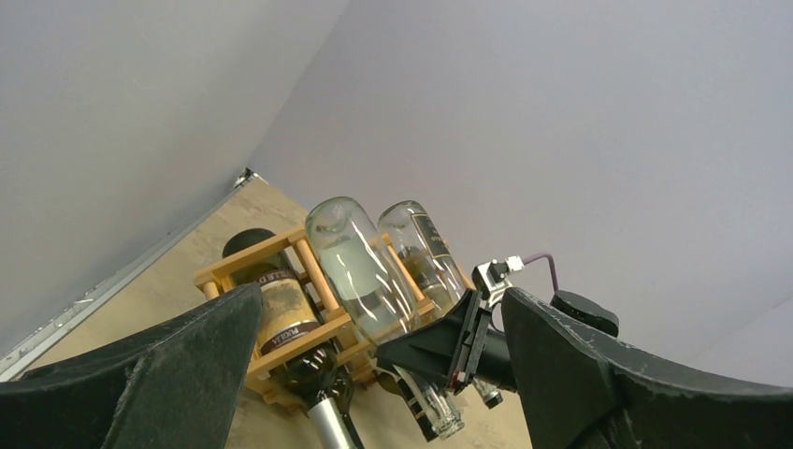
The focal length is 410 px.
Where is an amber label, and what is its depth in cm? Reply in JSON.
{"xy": [287, 313], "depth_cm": 43.4}
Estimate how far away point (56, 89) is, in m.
0.274
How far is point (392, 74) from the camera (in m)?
0.823
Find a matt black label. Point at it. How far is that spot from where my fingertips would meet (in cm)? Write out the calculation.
Where the fingertips would meet: at (381, 293), depth ≈ 14.8 cm
Matt black label: at (436, 247), depth ≈ 60.0 cm
Forward = object depth - fingertip depth = 60.0 - 14.8 = 45.2 cm
Right of the fingertips ≈ 5.9 cm
Down from the fingertips ≈ 0.7 cm
Total distance = √(forward² + right² + down²) = √(45.2² + 5.9² + 0.7²) = 45.6 cm
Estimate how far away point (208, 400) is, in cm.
10.6
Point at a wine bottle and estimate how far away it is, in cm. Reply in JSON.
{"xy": [304, 376], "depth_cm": 41.8}
